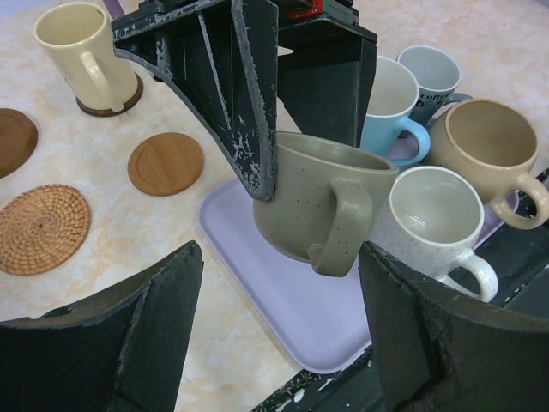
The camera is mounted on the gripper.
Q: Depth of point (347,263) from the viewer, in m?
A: It's about 0.126 m away.
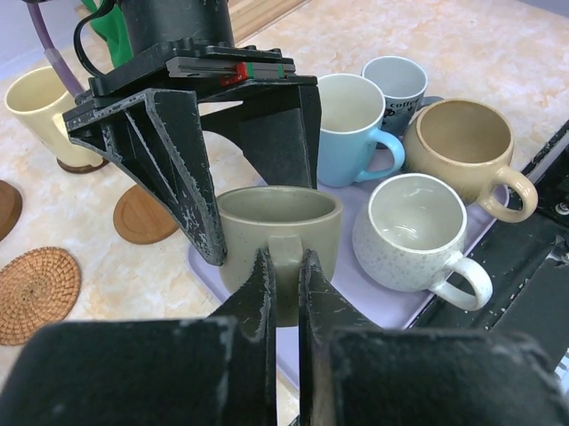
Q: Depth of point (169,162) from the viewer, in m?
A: It's about 0.156 m away.
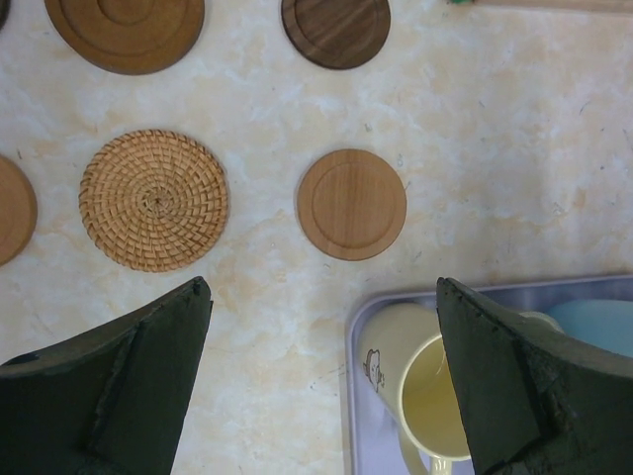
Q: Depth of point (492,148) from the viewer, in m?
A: It's about 0.337 m away.
